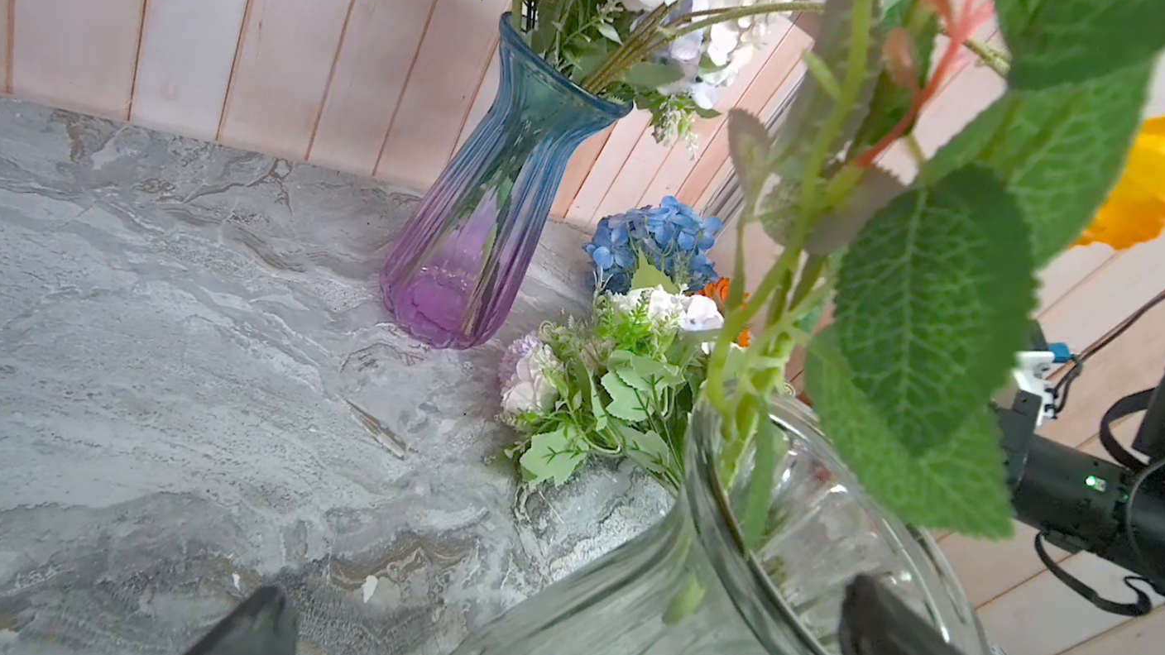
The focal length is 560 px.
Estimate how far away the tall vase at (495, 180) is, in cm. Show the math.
True span ≈ 20.8 cm
Edges: (406, 330), (560, 74)
Apparent span = sqrt((560 - 406)^2 + (330 - 74)^2) = 299 px
Depth = focal length * true span / apparent span = 560 * 20.8 / 299 = 39.0 cm
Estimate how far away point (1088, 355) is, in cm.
56.7
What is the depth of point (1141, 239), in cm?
19.1
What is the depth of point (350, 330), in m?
0.398
